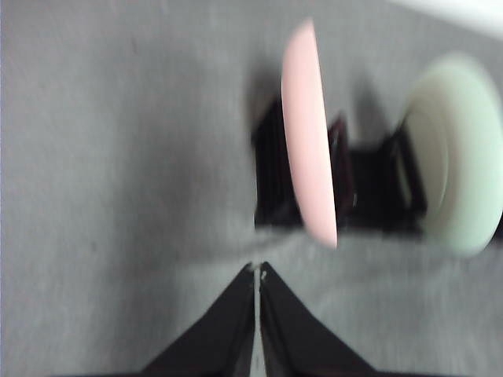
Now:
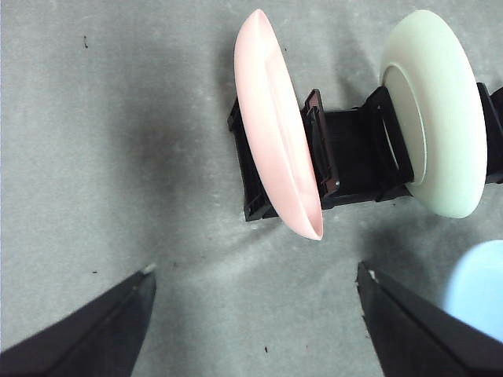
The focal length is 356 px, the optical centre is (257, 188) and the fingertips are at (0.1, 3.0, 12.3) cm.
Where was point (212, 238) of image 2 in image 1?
[219, 237]
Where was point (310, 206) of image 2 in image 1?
[332, 212]
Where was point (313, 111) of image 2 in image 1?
[336, 136]
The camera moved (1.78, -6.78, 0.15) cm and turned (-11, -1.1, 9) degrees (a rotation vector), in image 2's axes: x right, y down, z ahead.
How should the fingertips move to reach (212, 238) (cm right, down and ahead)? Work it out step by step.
Same point in image 1: (219, 237)
Lens distortion: small
Without the rotation = (219, 237) rotated by (11, 1.1, -9) degrees = (229, 173)
Disparity in y = 173 - 238 = -65 px
Pixels from centre = 173 - 188 = -15 px
Depth = (focal length * move down - pixels from centre * move ahead) / disparity = (356 * (-6.78) - (-15) * 0.15) / (-65) = (-2413.68 - (-2.25)) / (-65) = -2411.43 / (-65) = 37.1 cm
Right of the camera = (x - centre x) * depth / focal length = (212 - 257) * 37.1 / 356 = -4.7 cm
Down from the camera = (y - centre y) * depth / focal length = (238 - 188) * 37.1 / 356 = 5.2 cm
Offset = (right, down, depth) - fingertips = (-4.7, 5.2, 37.1) - (0.1, 3.0, 12.3) = (-4.8, 2.2, 24.8) cm
Would closing now pinch that exact spot? no
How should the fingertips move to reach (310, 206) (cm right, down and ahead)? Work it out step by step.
Same point in image 1: (332, 212)
Lens distortion: small
Without the rotation = (332, 212) rotated by (11, 1.1, -9) degrees = (337, 131)
Disparity in y = 131 - 206 = -75 px
Pixels from centre = 131 - 188 = -57 px
Depth = (focal length * move down - pixels from centre * move ahead) / disparity = (356 * (-6.78) - (-57) * 0.15) / (-75) = (-2413.68 - (-8.55)) / (-75) = -2405.13 / (-75) = 32.1 cm
Right of the camera = (x - centre x) * depth / focal length = (310 - 257) * 32.1 / 356 = 4.8 cm
Down from the camera = (y - centre y) * depth / focal length = (206 - 188) * 32.1 / 356 = 1.6 cm
Offset = (right, down, depth) - fingertips = (4.8, 1.6, 32.1) - (0.1, 3.0, 12.3) = (4.7, -1.4, 19.8) cm
Would closing now pinch that exact spot? no
